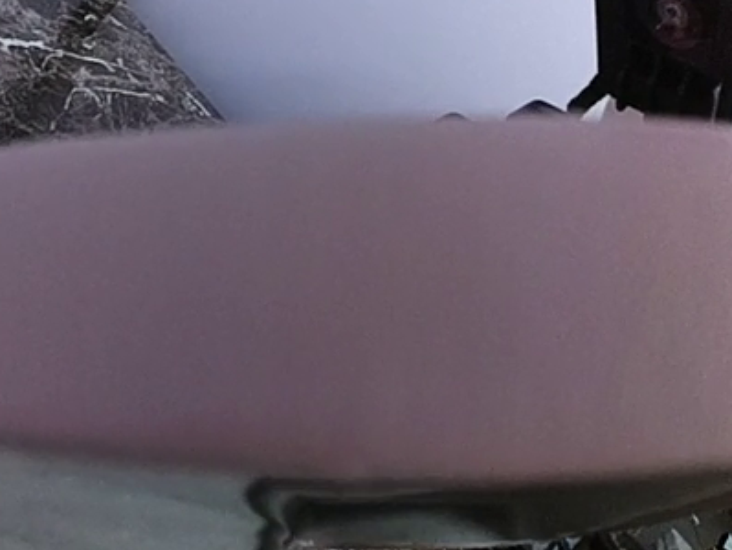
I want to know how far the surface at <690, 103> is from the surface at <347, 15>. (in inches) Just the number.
25.6

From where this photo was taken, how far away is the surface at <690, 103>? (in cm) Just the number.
12.9

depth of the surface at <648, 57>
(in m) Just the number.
0.124

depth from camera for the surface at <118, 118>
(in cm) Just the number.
49.9

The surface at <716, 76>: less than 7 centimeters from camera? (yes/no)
No

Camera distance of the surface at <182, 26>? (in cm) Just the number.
75.8

